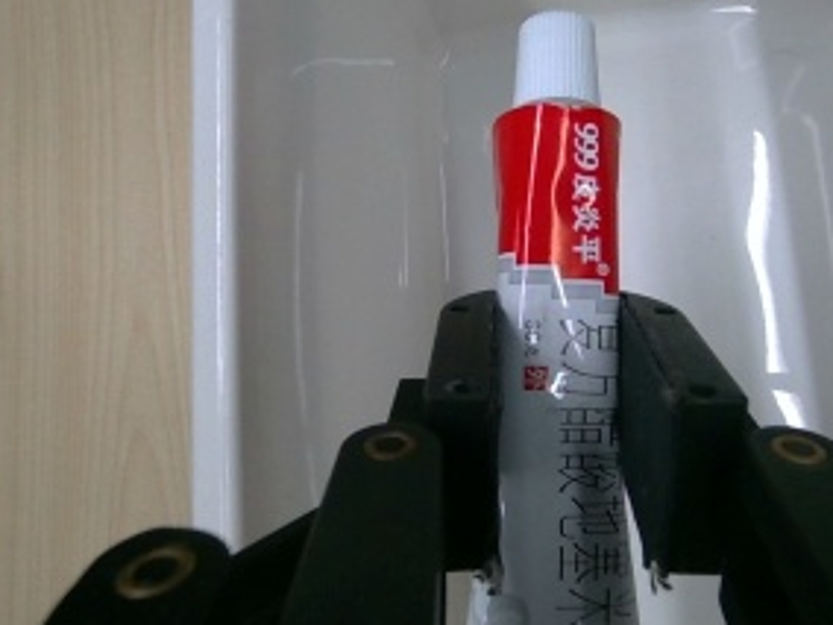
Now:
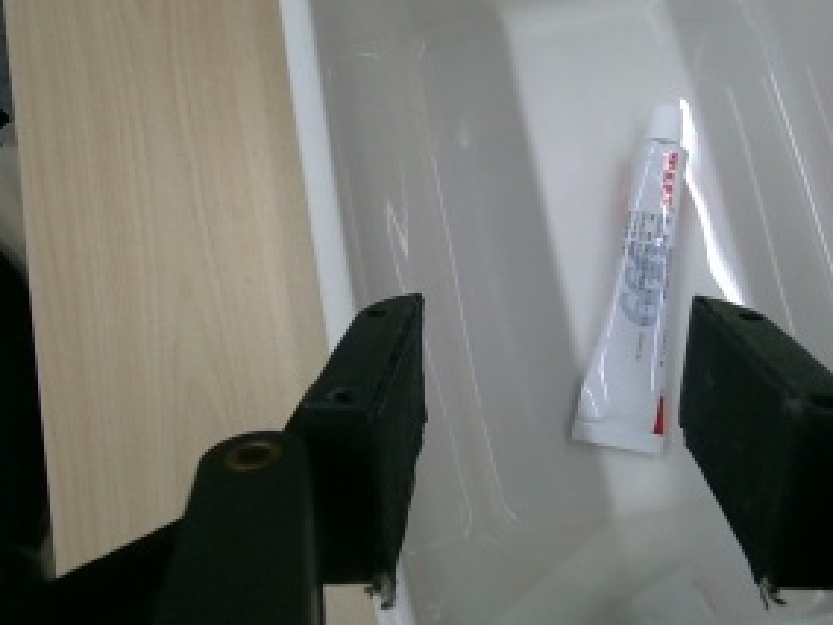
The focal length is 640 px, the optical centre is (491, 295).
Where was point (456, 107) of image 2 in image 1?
[478, 135]
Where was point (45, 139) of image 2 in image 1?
[4, 125]
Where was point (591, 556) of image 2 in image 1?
out of view
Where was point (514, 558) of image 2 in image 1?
out of view
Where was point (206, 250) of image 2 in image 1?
[169, 278]
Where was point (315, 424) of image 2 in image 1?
on the gripper
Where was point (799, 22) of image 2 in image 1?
out of view
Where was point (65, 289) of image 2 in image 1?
[9, 304]
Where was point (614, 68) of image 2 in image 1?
[680, 105]
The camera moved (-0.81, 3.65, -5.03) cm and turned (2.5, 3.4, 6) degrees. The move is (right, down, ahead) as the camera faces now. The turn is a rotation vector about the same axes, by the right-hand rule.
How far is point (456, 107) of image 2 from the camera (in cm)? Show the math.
Match in image 1: (478, 135)
Lens distortion: small
With the camera's turn undone = (478, 135) rotated by (-2.5, -3.4, -6) degrees = (425, 168)
Shift in y = 168 - 107 = 61 px
Pixels from centre = 168 - 295 = -127 px
Depth = (focal length * move down - pixels from centre * move ahead) / shift = (640 * 3.65 - (-127) * (-5.03)) / 61 = (2336 - 638.81) / 61 = 1697.19 / 61 = 27.8 cm
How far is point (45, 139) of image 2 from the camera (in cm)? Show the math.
Match in image 1: (4, 125)
Lens distortion: small
With the camera's turn undone = (4, 125) rotated by (-2.5, -3.4, -6) degrees = (-69, 203)
Shift in x = -69 - 45 = -114 px
Pixels from centre = -69 - 491 = -560 px
Depth = (focal length * move right - pixels from centre * move ahead) / shift = (640 * (-0.81) - (-560) * (-5.03)) / (-114) = (-518.4 - 2816.8) / (-114) = -3335.2 / (-114) = 29.3 cm
